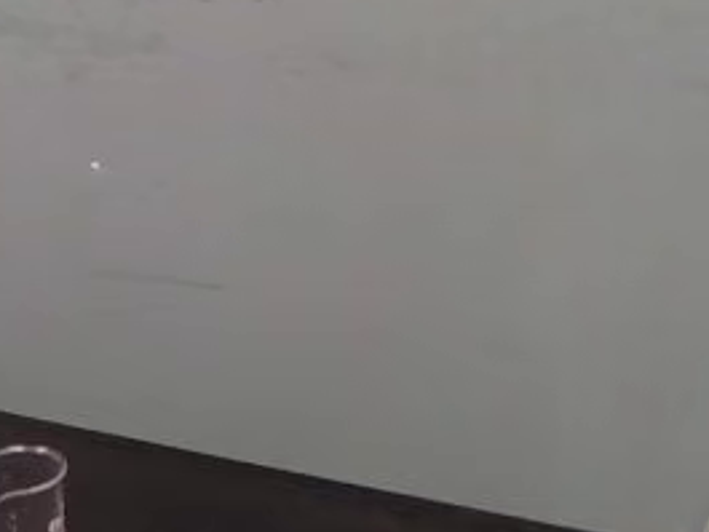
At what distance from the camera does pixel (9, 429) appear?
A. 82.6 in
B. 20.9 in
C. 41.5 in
B
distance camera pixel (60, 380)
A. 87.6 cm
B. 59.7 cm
A
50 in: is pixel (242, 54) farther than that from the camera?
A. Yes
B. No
B
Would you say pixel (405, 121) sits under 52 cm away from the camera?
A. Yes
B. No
B
